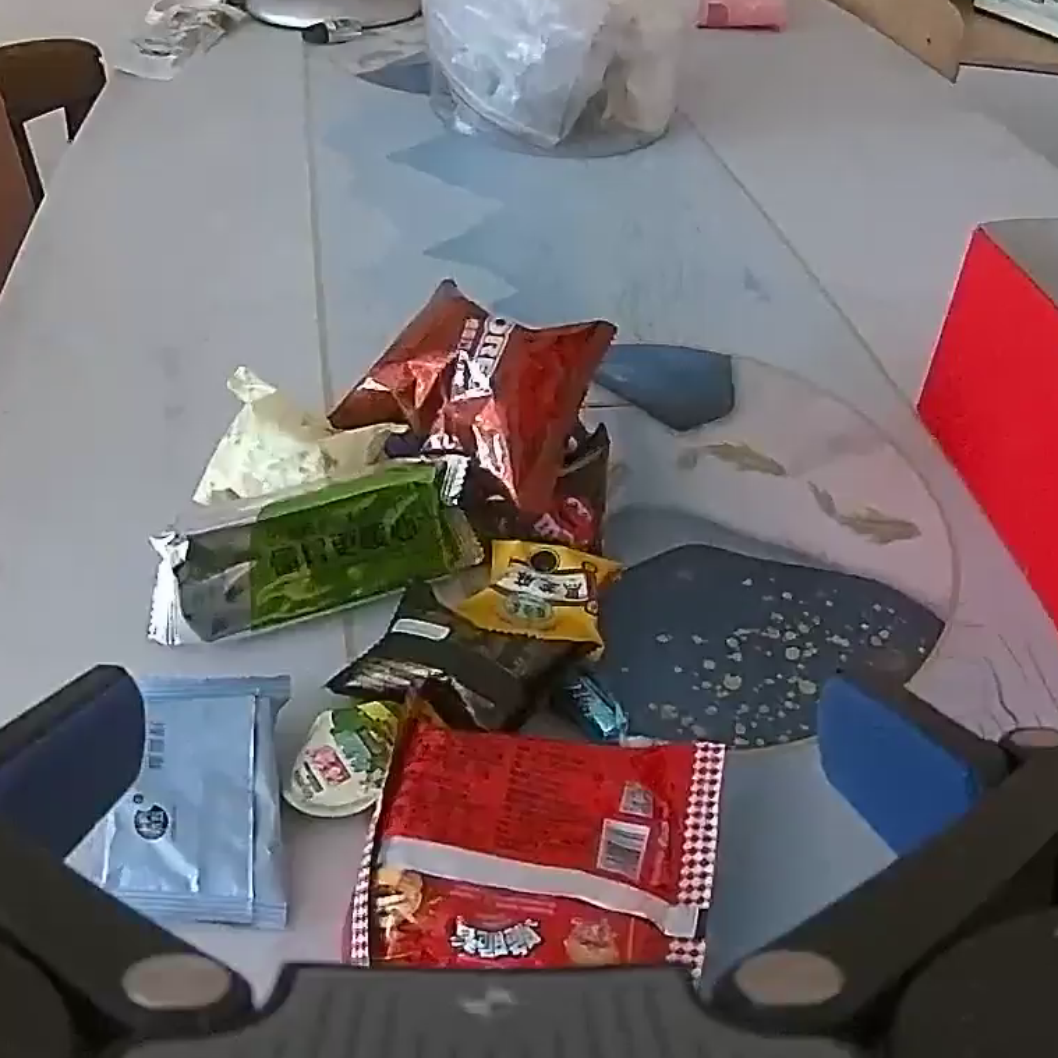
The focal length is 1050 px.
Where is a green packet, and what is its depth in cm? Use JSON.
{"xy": [310, 558], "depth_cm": 37.5}
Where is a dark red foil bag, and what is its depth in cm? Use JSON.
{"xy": [481, 379], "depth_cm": 39.1}
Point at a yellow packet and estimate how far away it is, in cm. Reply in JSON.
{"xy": [548, 595], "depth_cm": 37.2}
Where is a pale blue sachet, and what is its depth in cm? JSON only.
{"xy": [197, 798], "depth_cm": 30.8}
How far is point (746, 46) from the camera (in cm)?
92.8
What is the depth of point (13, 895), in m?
0.07
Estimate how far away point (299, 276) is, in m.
0.58
